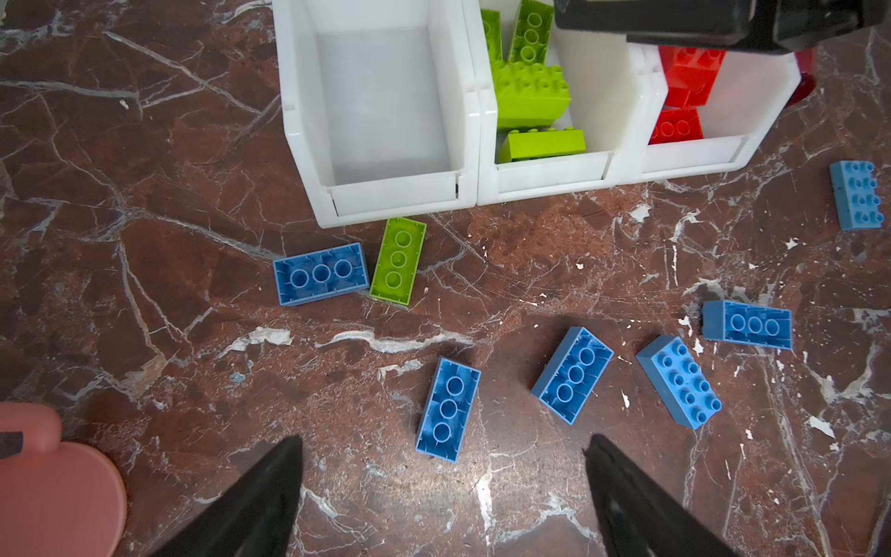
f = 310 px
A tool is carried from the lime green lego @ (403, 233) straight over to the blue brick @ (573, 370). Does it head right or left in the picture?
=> right
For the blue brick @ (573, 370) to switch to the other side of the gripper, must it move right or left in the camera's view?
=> left
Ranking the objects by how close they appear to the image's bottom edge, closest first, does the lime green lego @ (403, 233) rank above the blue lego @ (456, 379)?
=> no
